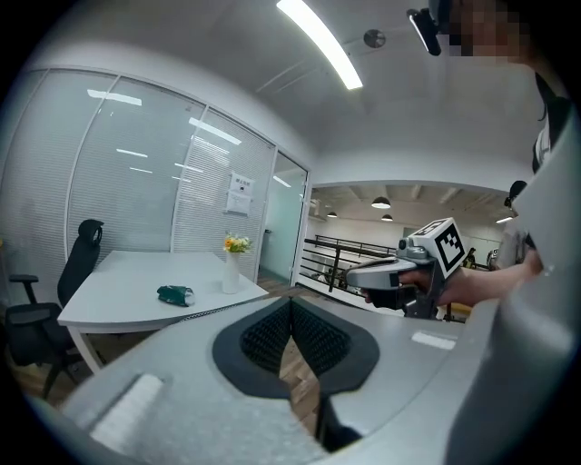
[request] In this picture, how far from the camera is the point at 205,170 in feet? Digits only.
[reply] 4.2
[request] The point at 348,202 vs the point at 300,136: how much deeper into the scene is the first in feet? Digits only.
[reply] 6.5
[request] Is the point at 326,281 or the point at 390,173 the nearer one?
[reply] point at 390,173
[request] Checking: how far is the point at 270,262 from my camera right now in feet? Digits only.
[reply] 10.3
